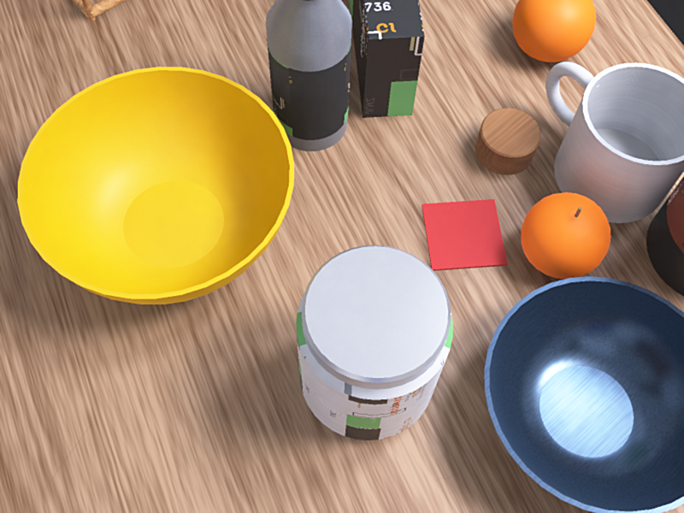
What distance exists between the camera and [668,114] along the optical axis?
1.940ft

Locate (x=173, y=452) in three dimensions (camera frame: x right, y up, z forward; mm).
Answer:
(-107, -125, 517)

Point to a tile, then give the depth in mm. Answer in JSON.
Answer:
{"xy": [463, 234], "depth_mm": 591}

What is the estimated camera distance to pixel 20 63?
2.157 feet

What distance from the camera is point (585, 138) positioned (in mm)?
554

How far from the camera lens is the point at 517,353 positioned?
531 millimetres

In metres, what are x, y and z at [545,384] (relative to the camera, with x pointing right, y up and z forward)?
(0.135, -0.085, 0.538)

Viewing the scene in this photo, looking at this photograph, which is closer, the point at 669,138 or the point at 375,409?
the point at 375,409

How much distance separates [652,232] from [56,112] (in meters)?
0.426

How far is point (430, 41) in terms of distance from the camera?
0.677m

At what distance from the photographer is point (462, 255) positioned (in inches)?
22.96

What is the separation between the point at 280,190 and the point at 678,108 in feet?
0.951

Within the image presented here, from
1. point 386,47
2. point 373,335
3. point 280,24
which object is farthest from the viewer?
point 386,47

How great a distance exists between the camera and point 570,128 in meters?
0.581

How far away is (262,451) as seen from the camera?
51.8cm

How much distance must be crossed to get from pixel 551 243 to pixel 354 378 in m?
0.188

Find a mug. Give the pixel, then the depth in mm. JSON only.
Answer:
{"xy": [629, 125], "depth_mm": 625}

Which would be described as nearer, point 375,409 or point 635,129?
point 375,409

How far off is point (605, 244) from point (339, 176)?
7.86 inches
